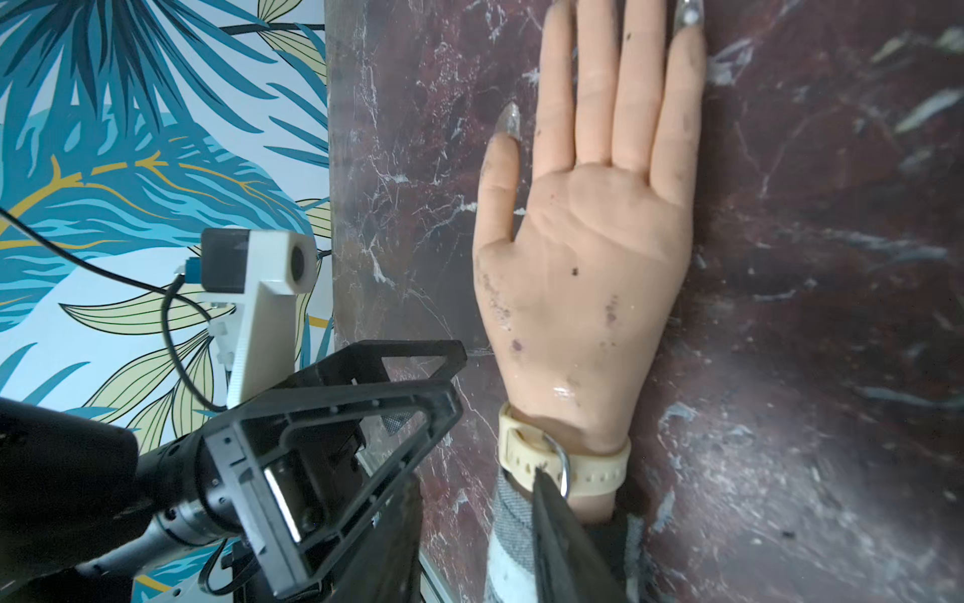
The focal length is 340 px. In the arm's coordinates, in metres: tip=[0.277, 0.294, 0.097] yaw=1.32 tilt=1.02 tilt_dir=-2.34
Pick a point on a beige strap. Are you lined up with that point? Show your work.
Beige strap: at (597, 474)
Spot straight below the gripper: (597, 439)
Offset right in the picture: about 0.000 m
Offset up in the picture: about -0.011 m
Picture right, in the arm's axes = (cos(yaw), sin(yaw)) = (cos(1.32), sin(1.32)) = (0.248, 0.969)
Picture up, in the arm's axes = (-sin(yaw), cos(yaw)) = (-0.969, 0.248)
Move = offset right * picture right + offset up * picture up = 0.000 * (0.248, 0.969) + (-0.011) * (-0.969, 0.248) = (0.011, -0.003) m
New position = tip + move = (0.277, 0.294) + (0.011, -0.003) = (0.288, 0.291) m
Distance to move = sqrt(0.011^2 + (-0.003)^2) = 0.011 m
Lined up (within 0.02 m)? 0.011 < 0.02, so yes
